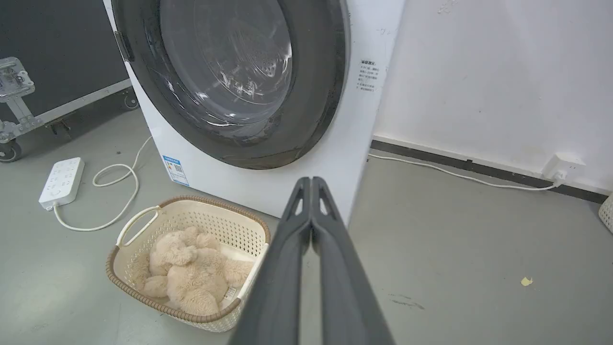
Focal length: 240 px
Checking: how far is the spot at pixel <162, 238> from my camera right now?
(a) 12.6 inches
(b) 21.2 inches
b
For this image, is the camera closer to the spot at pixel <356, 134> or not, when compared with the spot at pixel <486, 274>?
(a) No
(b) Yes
b
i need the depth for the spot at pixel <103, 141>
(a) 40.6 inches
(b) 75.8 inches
a
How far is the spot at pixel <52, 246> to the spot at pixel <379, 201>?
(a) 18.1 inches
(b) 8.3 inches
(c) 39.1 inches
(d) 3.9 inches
c
